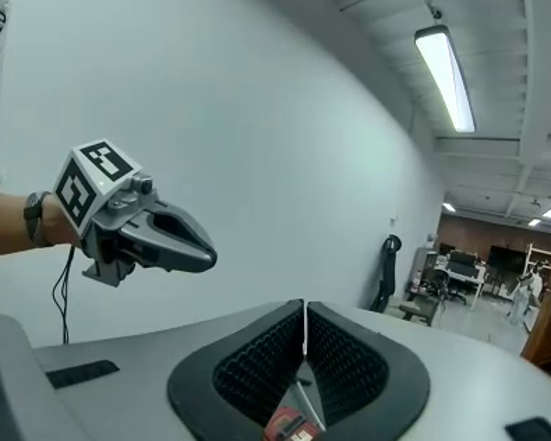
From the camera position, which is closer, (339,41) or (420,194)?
(339,41)

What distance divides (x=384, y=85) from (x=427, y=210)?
1853 mm

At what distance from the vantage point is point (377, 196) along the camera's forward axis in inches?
62.38

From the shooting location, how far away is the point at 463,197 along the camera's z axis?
3.701 m

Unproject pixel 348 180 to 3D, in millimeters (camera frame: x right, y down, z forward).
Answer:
(486, -264, 1341)

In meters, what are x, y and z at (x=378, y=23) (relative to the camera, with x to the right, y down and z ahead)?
(0.661, -1.327, 0.953)

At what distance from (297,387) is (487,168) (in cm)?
394.3

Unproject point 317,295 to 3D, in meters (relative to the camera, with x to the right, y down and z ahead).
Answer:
(0.284, 0.529, 1.436)

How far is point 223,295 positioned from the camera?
1.035 meters

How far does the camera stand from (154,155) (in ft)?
2.389

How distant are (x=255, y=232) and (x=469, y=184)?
4.436m

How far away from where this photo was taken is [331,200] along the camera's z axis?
129.3cm

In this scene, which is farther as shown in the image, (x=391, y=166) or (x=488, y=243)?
(x=488, y=243)

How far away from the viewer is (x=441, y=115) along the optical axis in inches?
66.91

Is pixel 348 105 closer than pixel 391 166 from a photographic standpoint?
Yes

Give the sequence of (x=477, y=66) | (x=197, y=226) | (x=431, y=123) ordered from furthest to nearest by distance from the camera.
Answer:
(x=431, y=123), (x=477, y=66), (x=197, y=226)

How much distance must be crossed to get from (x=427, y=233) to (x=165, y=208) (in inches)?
130.51

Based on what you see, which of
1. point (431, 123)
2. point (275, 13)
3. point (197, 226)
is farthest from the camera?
point (431, 123)

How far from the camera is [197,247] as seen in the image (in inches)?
9.25

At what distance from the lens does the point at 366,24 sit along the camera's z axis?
3.310 ft

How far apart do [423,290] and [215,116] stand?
9.356 ft

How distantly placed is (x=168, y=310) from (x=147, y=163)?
63.3 cm

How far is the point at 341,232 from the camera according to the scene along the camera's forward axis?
141.9cm
